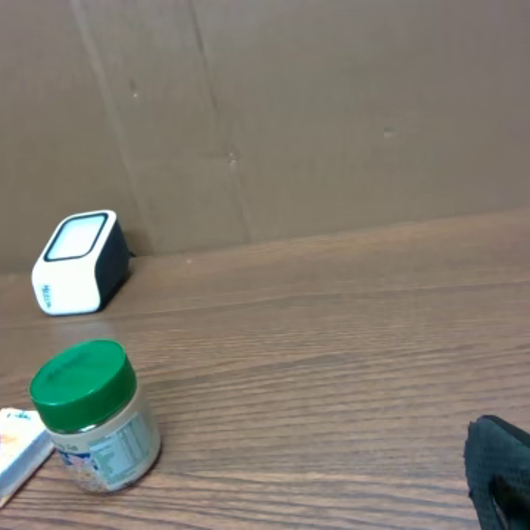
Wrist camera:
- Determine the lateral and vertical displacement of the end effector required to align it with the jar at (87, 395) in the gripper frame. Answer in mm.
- Move the gripper 93 millimeters to the left and 123 millimeters down.
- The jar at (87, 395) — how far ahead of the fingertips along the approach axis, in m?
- 0.159 meters from the fingertips.
